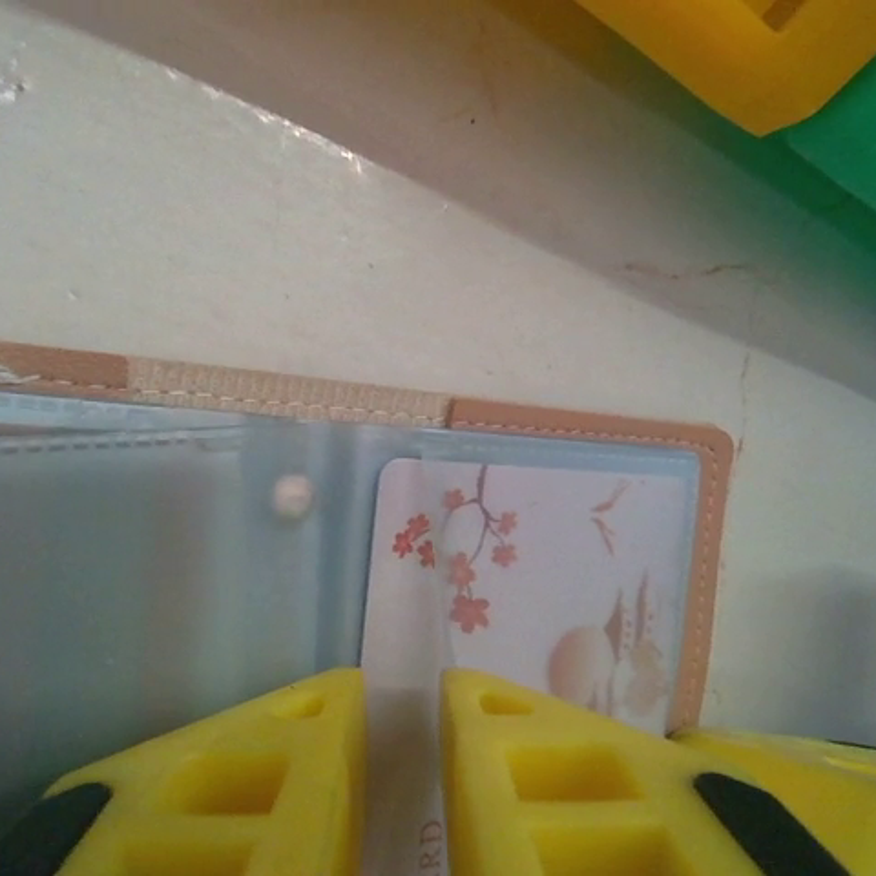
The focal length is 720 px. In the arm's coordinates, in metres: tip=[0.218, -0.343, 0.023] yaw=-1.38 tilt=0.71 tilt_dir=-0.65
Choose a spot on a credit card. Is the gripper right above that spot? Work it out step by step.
Credit card: at (535, 584)
Where the gripper would land: (377, 690)
Offset right in the picture ≈ 0.029 m
Offset up in the picture ≈ 0.012 m
Picture right, in the arm's axes = (cos(yaw), sin(yaw)) = (cos(-1.38), sin(-1.38)) = (0.190, -0.982)
Picture up, in the arm's axes = (-sin(yaw), cos(yaw)) = (0.982, 0.190)
Move = offset right × picture right + offset up × picture up = 0.029 × (0.190, -0.982) + 0.012 × (0.982, 0.190) = (0.017, -0.026) m
Goal = tip + move = (0.218, -0.343) + (0.017, -0.026) = (0.235, -0.369) m
Distance to move = √(0.017² + (-0.026)²) = 0.031 m
Lined up (within 0.02 m)? 0.031 ≥ 0.02, so no
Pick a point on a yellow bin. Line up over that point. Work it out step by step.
Yellow bin: at (754, 44)
Where the gripper would land: (377, 690)
Offset right in the picture ≈ 0.037 m
Offset up in the picture ≈ 0.084 m
Picture right, in the arm's axes = (cos(yaw), sin(yaw)) = (cos(-1.38), sin(-1.38)) = (0.190, -0.982)
Picture up, in the arm's axes = (-sin(yaw), cos(yaw)) = (0.982, 0.190)
Move = offset right × picture right + offset up × picture up = 0.037 × (0.190, -0.982) + 0.084 × (0.982, 0.190) = (0.090, -0.020) m
Goal = tip + move = (0.218, -0.343) + (0.090, -0.020) = (0.308, -0.363) m
Distance to move = √(0.090² + (-0.020)²) = 0.092 m
Lined up before the move (within 0.02 m)? 0.092 ≥ 0.02, so no
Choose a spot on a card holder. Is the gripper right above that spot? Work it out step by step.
Card holder: at (588, 426)
Where the gripper would land: (377, 690)
Offset right in the picture ≈ 0.042 m
Offset up in the picture ≈ 0.037 m
Picture right, in the arm's axes = (cos(yaw), sin(yaw)) = (cos(-1.38), sin(-1.38)) = (0.190, -0.982)
Picture up, in the arm's axes = (-sin(yaw), cos(yaw)) = (0.982, 0.190)
Move = offset right × picture right + offset up × picture up = 0.042 × (0.190, -0.982) + 0.037 × (0.982, 0.190) = (0.044, -0.034) m
Goal = tip + move = (0.218, -0.343) + (0.044, -0.034) = (0.262, -0.377) m
Distance to move = √(0.044² + (-0.034)²) = 0.056 m
Lined up (within 0.02 m)? 0.056 ≥ 0.02, so no
